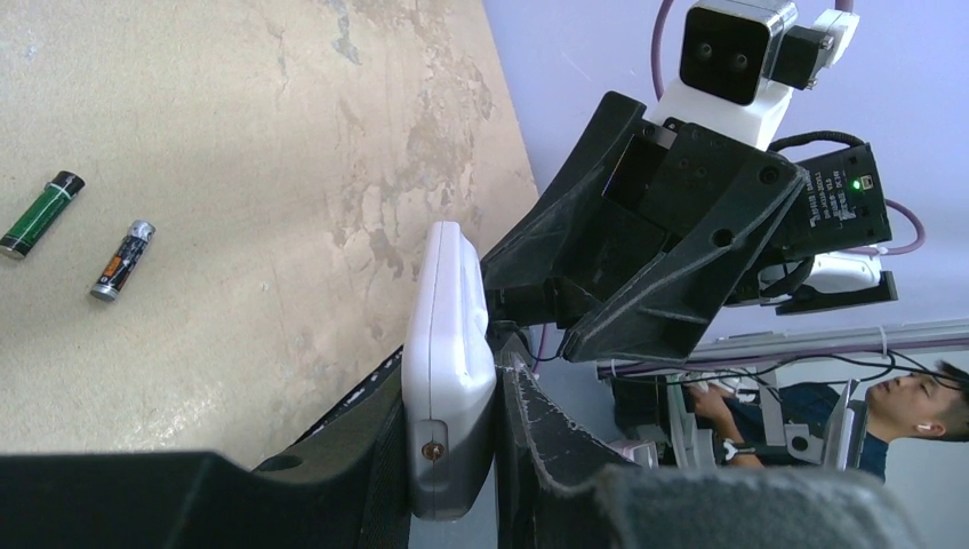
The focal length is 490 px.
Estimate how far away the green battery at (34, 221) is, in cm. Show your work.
Real size ≈ 4.3 cm
Edges: (6, 255), (74, 175)
Size in the image = √((74 − 6)² + (255 − 175)²) = 105 px
Distance from the camera = focal length × real size / size in the image = 490 × 4.3 / 105 = 20.1 cm
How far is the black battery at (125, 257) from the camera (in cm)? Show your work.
Real size ≈ 4.2 cm
Edges: (99, 299), (148, 223)
Size in the image = √((148 − 99)² + (299 − 223)²) = 90 px
Distance from the camera = focal length × real size / size in the image = 490 × 4.2 / 90 = 22.9 cm
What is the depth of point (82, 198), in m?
0.229
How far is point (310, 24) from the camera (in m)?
0.381
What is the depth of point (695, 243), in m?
0.205
